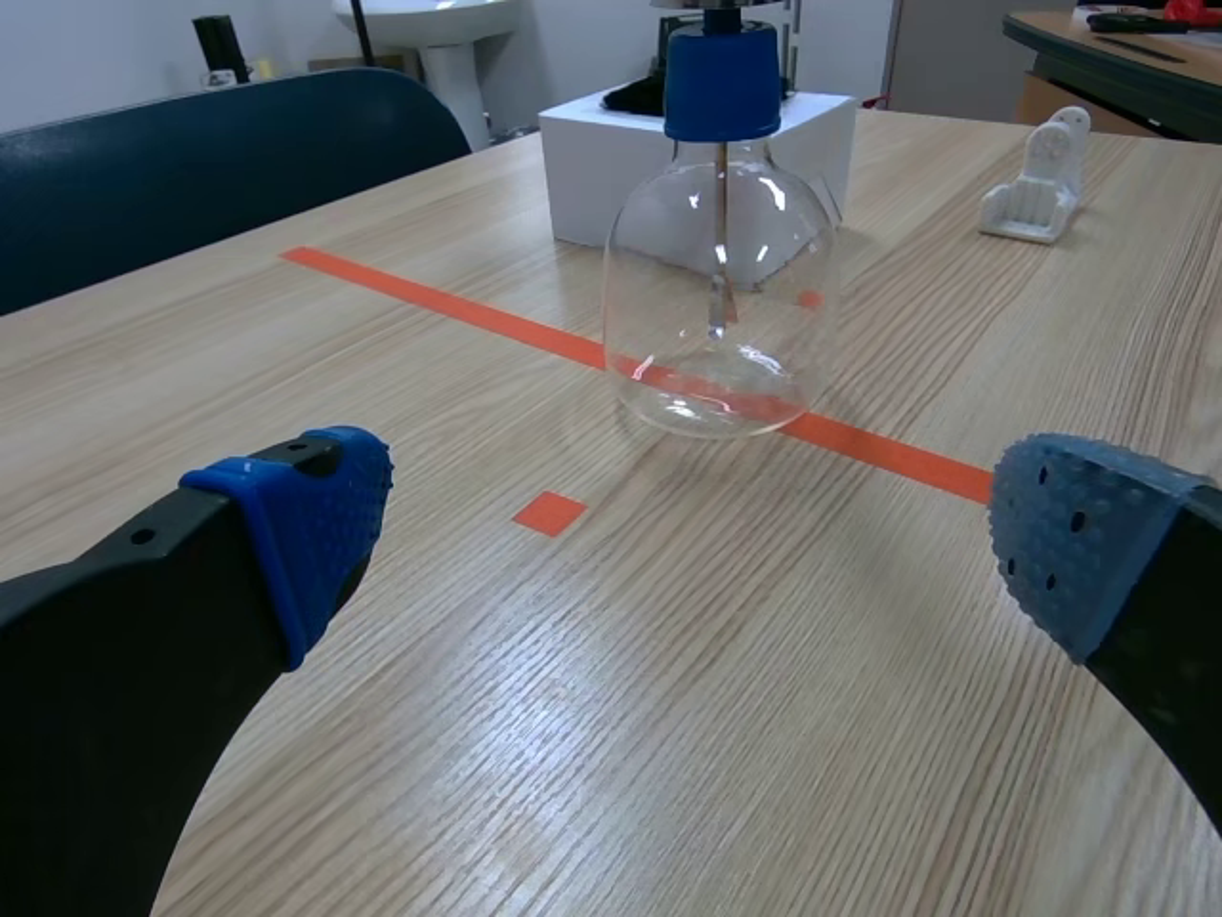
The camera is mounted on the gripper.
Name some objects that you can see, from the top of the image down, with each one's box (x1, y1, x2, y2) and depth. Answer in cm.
- dark blue chair: [0, 69, 470, 315]; 50.8 cm
- white box: [540, 90, 857, 246]; 43.5 cm
- white plastic bracket: [980, 107, 1090, 245]; 44.0 cm
- clear glass flask: [603, 139, 838, 437]; 24.8 cm
- orange tape strip: [283, 248, 993, 504]; 27.1 cm
- orange tape square: [514, 491, 586, 537]; 26.7 cm

